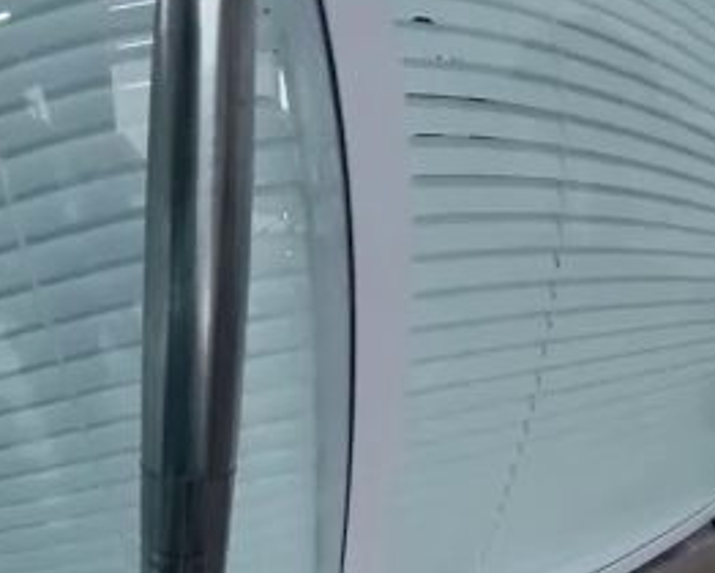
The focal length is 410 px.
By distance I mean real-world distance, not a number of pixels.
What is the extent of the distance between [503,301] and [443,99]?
127 mm

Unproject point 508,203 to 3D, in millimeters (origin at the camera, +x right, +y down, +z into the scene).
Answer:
(93, -52, 281)

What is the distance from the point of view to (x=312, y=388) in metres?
0.252

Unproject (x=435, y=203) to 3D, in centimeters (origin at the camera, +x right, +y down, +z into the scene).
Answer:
(4.4, -4.6, 25.7)

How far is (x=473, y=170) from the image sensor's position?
0.868 feet

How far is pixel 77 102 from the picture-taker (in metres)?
0.175

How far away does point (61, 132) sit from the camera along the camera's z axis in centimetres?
17.2

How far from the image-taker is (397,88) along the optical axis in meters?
0.234

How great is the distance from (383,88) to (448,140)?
46mm

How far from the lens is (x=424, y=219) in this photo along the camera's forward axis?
0.841ft

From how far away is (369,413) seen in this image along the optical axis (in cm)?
26.7

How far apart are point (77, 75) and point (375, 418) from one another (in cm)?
25.5

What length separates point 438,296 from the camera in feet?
0.891
